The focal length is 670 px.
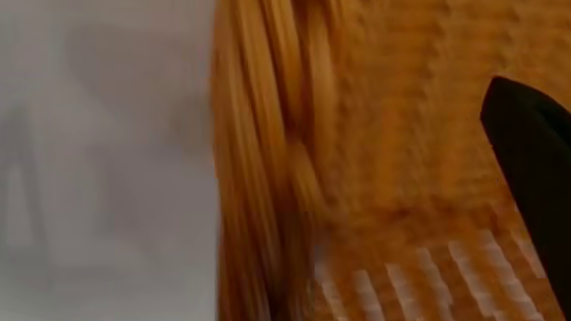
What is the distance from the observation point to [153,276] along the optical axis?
18.1cm

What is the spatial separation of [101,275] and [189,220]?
1.07 inches

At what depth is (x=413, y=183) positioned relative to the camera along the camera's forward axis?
0.199m

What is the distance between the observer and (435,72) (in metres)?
0.190

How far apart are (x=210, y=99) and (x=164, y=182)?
2.5 cm

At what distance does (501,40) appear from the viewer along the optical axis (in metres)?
0.196

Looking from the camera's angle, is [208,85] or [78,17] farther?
[208,85]

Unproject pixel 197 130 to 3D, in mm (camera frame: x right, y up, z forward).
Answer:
(-22, 7, 166)

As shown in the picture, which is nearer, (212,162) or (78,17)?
(78,17)

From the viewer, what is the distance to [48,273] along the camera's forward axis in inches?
6.52

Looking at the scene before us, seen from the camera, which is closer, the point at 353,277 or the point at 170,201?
the point at 170,201

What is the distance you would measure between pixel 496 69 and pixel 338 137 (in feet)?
0.165

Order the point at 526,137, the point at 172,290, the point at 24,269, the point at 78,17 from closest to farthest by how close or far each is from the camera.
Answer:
the point at 526,137, the point at 78,17, the point at 24,269, the point at 172,290

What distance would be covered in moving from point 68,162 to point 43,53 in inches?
1.09

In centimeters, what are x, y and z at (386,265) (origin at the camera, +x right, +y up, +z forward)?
(2.9, -3.1, 20.6)

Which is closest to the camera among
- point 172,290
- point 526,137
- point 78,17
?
point 526,137

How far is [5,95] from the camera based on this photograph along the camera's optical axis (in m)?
0.141

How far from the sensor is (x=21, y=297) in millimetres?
165

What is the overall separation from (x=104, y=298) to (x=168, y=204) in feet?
0.103

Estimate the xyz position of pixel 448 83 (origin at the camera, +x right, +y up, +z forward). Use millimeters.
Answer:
(44, 21, 194)

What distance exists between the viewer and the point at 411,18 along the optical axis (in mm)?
179

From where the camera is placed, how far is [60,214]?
0.160 m

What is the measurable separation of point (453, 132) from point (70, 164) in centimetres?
11.0
